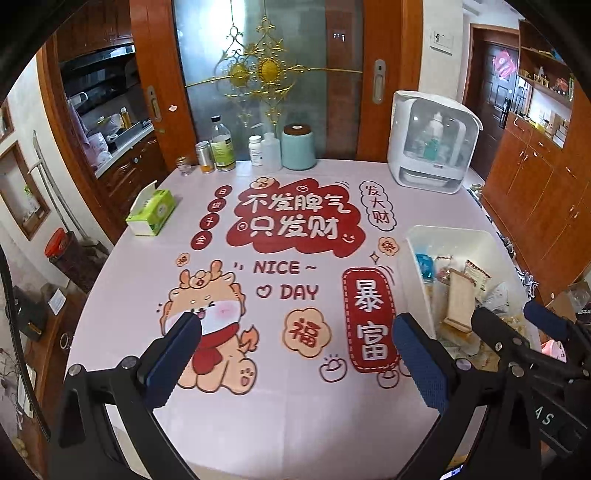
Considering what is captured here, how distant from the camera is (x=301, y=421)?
0.865 feet

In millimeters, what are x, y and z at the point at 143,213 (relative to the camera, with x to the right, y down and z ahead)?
(-396, -96, 499)

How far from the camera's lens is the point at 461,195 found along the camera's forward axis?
1.981 feet

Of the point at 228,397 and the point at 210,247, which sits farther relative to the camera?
the point at 210,247

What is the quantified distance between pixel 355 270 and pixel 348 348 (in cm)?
16.0

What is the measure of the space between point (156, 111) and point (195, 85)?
0.665 ft

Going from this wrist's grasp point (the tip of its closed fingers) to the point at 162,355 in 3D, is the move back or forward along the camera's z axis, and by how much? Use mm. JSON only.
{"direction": "back", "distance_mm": 60}

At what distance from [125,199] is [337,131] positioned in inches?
56.64

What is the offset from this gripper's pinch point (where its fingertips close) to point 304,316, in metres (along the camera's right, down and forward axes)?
(0.019, 0.080, 0.251)

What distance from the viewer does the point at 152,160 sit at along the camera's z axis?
148.7 cm

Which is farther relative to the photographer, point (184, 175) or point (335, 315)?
point (184, 175)

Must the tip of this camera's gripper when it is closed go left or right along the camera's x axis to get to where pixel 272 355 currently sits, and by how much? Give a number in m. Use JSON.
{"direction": "left", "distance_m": 0.034}

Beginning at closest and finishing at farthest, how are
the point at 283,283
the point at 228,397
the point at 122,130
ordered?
1. the point at 228,397
2. the point at 283,283
3. the point at 122,130

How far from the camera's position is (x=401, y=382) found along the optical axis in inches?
11.38

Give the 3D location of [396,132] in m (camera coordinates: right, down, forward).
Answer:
(0.296, -0.341, 0.547)

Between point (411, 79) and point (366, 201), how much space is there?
45.1cm

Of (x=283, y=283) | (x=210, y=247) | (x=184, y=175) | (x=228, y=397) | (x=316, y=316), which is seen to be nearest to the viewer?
(x=228, y=397)

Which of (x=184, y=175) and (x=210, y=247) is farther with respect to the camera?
(x=184, y=175)

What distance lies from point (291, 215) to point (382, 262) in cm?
24.5

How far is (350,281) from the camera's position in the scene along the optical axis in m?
0.423

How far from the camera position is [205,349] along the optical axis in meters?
0.342

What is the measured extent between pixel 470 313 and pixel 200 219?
628 millimetres

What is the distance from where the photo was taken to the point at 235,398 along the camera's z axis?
0.289 meters

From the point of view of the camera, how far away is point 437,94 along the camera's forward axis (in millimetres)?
505

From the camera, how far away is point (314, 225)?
53.0 cm

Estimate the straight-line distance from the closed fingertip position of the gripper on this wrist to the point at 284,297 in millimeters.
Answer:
283

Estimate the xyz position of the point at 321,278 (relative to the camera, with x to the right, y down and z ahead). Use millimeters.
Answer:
(54, 54, 431)
